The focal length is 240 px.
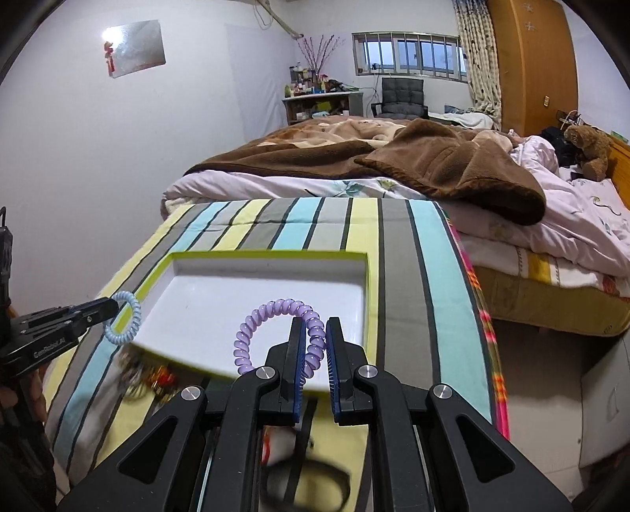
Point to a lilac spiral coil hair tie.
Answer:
(260, 319)

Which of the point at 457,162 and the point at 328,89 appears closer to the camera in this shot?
the point at 457,162

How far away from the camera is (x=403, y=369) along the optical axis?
0.185 meters

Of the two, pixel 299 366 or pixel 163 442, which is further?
pixel 299 366

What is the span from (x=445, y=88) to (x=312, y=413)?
276.2 cm

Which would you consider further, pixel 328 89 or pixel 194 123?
pixel 328 89

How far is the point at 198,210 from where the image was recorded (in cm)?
48.4

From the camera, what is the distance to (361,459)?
133 mm

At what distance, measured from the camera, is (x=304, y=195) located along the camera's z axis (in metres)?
0.587

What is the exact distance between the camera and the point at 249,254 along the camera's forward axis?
29.2 cm

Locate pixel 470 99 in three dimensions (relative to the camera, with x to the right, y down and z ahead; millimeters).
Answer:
(1579, -1657, 1616)

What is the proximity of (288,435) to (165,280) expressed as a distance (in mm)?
268

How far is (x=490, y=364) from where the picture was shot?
16.1 centimetres

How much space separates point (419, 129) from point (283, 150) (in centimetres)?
45.8

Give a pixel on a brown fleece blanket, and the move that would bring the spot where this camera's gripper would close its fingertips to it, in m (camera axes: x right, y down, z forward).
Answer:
(433, 162), offset (0.315, -0.305, 0.410)

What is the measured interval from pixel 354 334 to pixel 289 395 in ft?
0.531

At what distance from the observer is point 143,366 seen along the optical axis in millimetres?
201

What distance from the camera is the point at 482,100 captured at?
1.480m

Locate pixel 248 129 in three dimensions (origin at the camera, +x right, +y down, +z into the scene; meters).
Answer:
(-0.560, -1.169, 1.812)

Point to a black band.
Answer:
[315,483]
